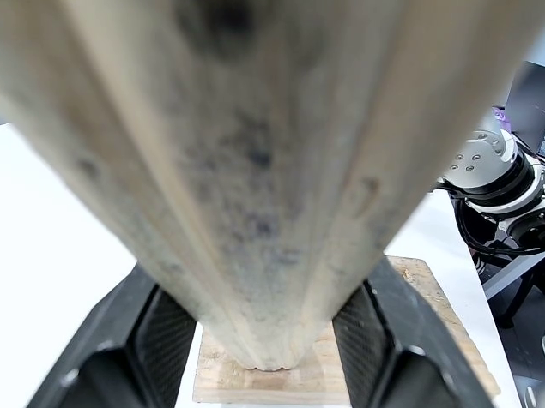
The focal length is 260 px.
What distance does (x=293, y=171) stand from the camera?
35mm

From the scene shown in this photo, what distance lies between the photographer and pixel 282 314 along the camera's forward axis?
0.203ft

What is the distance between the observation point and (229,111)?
0.031 metres

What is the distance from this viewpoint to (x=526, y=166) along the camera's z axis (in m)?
0.237

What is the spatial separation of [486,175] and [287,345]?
0.253 meters

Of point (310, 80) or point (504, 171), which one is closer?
point (310, 80)

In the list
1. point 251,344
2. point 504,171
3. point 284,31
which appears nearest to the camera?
point 284,31

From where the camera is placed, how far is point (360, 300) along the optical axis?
0.061 meters

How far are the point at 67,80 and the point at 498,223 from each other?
1.231 feet

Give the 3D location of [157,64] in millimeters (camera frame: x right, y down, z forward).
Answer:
(-12, -14, 28)

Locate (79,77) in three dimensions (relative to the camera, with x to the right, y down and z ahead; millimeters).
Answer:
(-21, -14, 29)

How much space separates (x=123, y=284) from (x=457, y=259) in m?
0.381

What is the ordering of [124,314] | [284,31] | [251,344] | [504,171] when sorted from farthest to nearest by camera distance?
1. [504,171]
2. [251,344]
3. [124,314]
4. [284,31]

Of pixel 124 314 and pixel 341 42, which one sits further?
pixel 124 314

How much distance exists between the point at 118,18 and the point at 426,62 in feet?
0.106

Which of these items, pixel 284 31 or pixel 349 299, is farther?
pixel 349 299

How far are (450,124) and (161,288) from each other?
6.3 centimetres

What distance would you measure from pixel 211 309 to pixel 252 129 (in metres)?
0.049

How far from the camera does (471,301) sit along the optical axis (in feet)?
0.909

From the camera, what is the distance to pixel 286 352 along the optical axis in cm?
8.3

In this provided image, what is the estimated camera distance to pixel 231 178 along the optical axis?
0.118 feet

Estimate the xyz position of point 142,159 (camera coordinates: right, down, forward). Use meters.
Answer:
(-0.017, -0.006, 0.035)

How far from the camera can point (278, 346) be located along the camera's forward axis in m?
0.078
